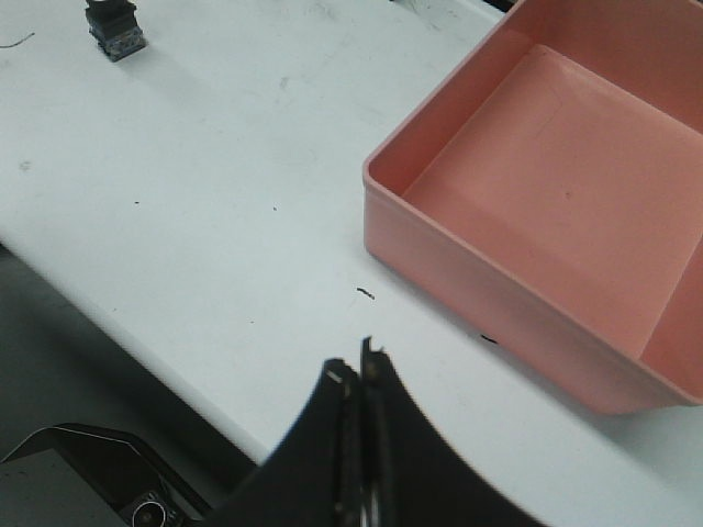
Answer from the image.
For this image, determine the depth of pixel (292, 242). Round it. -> 17 in
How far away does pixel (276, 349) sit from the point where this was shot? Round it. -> 15 in
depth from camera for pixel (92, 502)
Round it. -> 31 in
